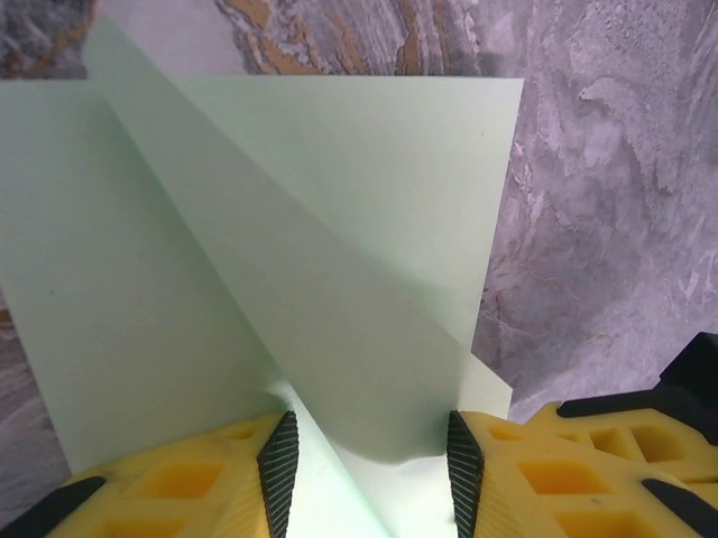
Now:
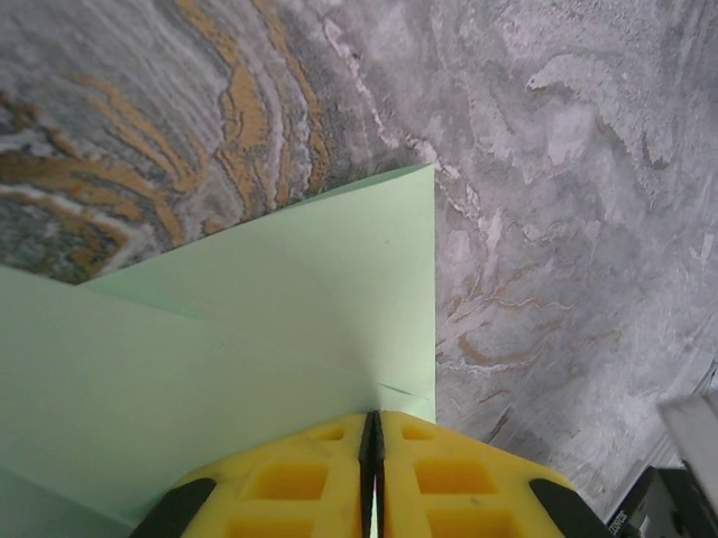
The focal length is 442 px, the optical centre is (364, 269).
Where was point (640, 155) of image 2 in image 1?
[650, 178]
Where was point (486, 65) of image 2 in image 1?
[555, 72]
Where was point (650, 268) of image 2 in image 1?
[644, 286]
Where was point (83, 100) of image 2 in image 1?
[330, 31]
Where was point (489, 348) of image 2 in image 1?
[516, 310]
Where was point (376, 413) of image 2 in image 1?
on the gripper
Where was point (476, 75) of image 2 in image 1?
[547, 77]
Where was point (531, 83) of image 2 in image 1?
[582, 94]
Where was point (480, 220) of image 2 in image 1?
[529, 195]
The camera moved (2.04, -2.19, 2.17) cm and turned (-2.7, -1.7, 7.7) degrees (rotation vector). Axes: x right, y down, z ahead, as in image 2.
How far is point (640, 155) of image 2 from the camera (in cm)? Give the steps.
Same point in image 1: (650, 178)
Lens distortion: small
Corrected for the turn = (650, 178) rotated by (2.7, 1.7, -7.7) degrees = (656, 114)
Disparity in y = 114 - 155 = -41 px
Pixels from centre = 114 - 269 = -155 px
Depth = (focal length * move down - pixels from centre * move ahead) / disparity = (442 * (-2.19) - (-155) * 2.17) / (-41) = (-967.98 - (-336.35)) / (-41) = -631.63 / (-41) = 15.4 cm
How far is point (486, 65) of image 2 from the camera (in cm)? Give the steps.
Same point in image 1: (555, 72)
Lens distortion: small
Corrected for the turn = (555, 72) rotated by (2.7, 1.7, -7.7) degrees = (545, 18)
Disparity in x = 545 - 486 = 59 px
Pixels from centre = 545 - 364 = 181 px
Depth = (focal length * move right - pixels from centre * move ahead) / disparity = (442 * 2.04 - 181 * 2.17) / 59 = (901.68 - 392.77) / 59 = 508.91 / 59 = 8.6 cm
